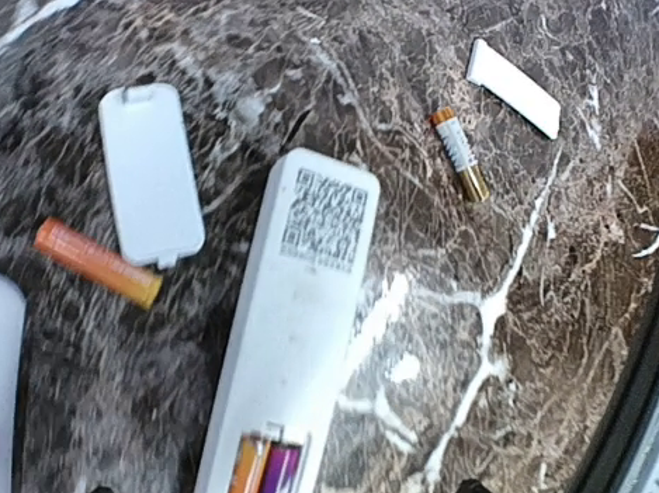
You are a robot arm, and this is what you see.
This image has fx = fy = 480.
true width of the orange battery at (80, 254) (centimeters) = 1.1
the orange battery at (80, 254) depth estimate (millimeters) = 141
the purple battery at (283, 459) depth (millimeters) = 143
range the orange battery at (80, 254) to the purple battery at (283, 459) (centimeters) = 9.0
